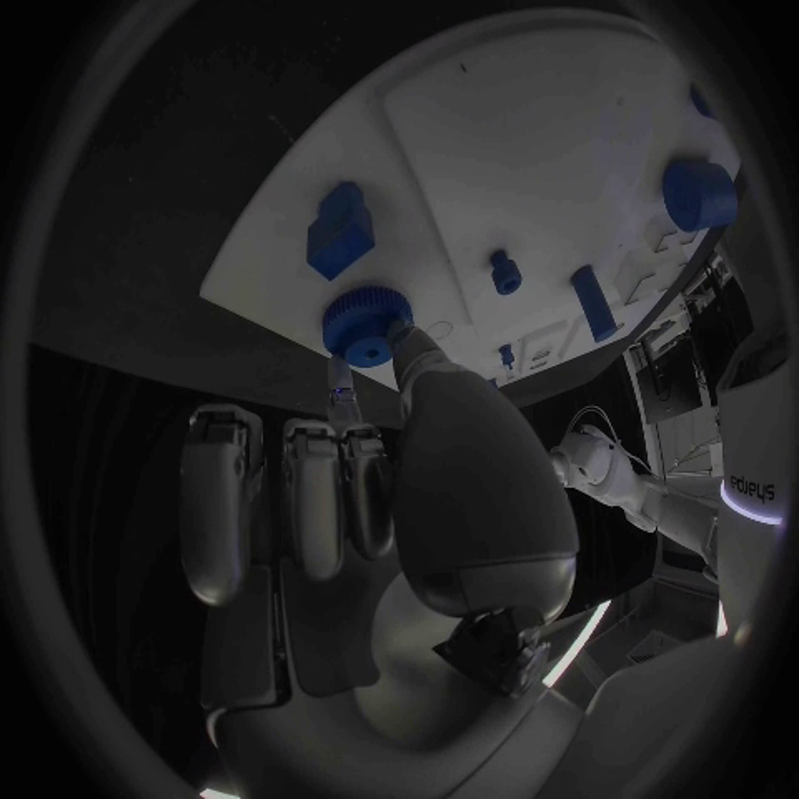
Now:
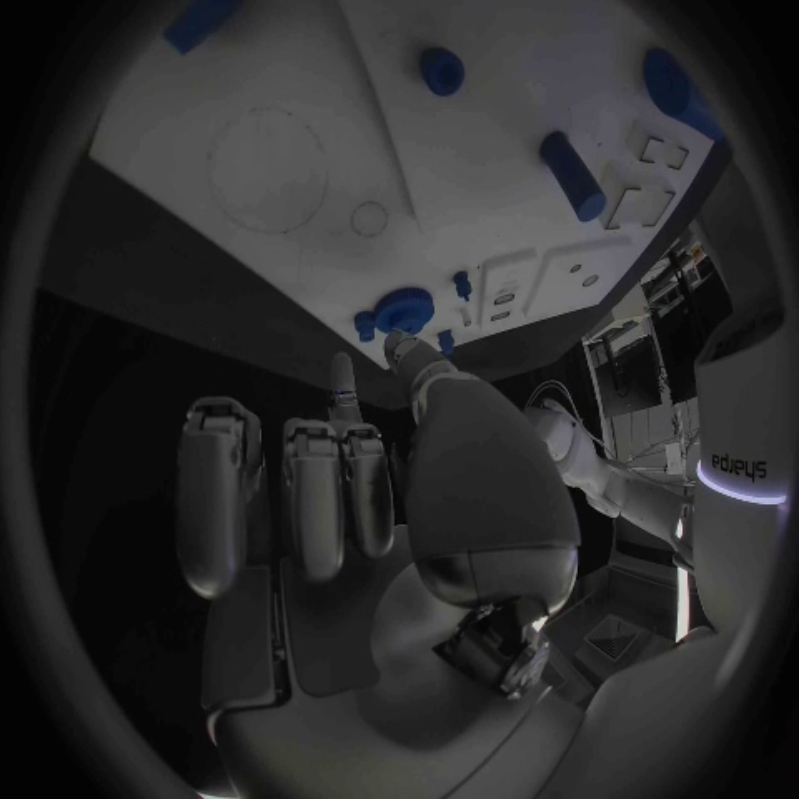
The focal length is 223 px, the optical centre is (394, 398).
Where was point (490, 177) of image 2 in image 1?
[531, 302]
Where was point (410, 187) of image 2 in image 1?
[472, 317]
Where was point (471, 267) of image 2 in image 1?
[514, 341]
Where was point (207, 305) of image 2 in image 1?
[295, 383]
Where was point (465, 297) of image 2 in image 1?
[509, 364]
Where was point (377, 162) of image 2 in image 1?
[446, 299]
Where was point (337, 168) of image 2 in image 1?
[416, 306]
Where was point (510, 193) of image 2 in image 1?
[546, 306]
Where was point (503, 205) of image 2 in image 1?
[540, 313]
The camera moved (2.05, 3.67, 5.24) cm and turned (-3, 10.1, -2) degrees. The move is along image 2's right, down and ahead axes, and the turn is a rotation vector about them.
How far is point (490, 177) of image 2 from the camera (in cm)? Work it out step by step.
In image 1: (531, 302)
Lens distortion: too large to triangulate
Estimated depth ~ 8.9 cm
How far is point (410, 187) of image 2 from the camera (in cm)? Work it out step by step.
In image 1: (472, 317)
Lens distortion: too large to triangulate
Estimated depth ~ 9.5 cm
